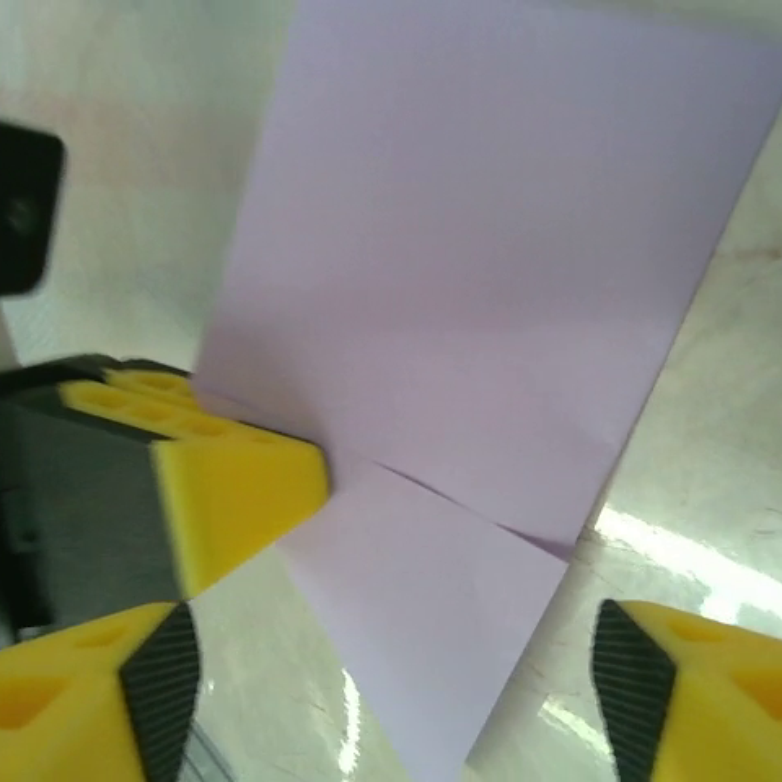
* **left-right and up-down from the tool axis to the paper located at [496, 186]:** 23 mm to the right, then 51 mm up
* **the paper located at [496, 186] along-axis offset from fingertips:** 81 mm
